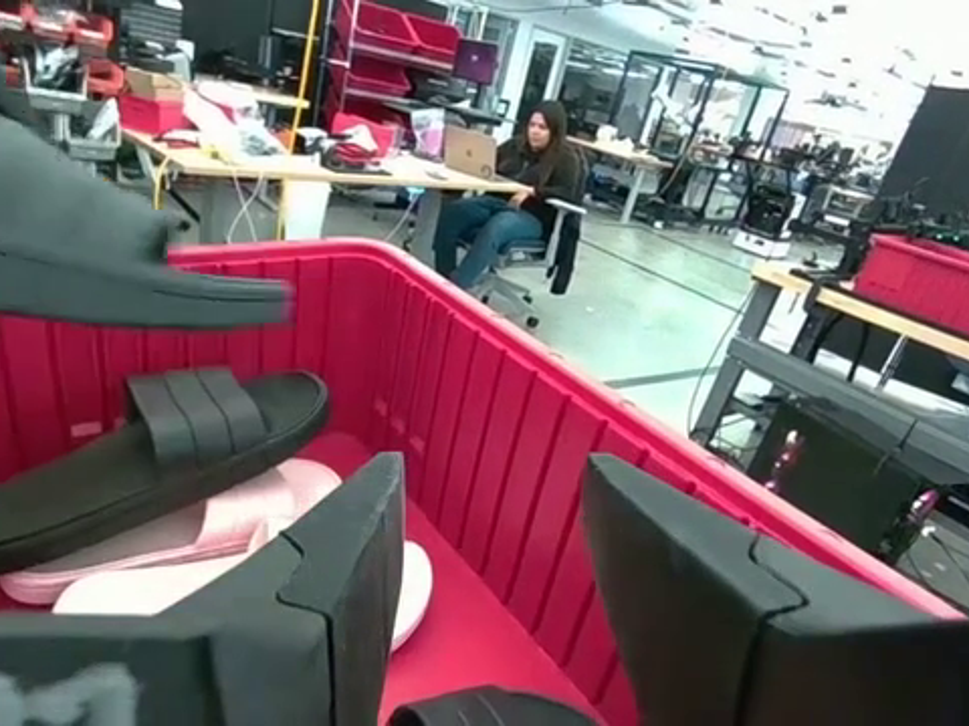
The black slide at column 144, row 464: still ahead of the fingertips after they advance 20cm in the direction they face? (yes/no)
yes

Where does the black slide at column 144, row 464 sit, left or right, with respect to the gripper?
left

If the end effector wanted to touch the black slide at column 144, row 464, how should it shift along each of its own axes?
left 20.9cm, down 16.7cm, forward 30.6cm

